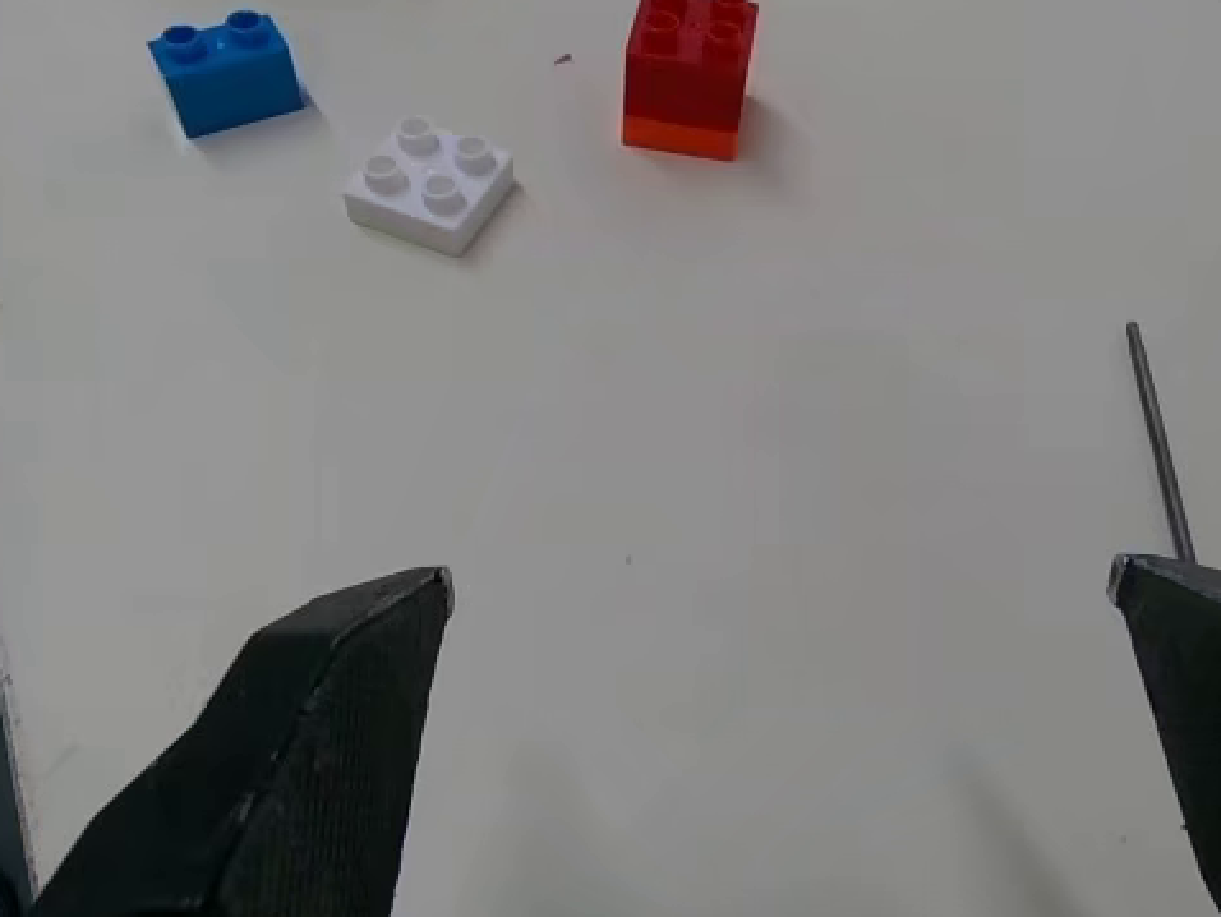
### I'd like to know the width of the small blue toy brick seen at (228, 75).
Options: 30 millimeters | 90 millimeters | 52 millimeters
30 millimeters

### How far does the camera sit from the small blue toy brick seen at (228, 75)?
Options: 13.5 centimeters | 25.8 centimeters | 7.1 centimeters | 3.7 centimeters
25.8 centimeters

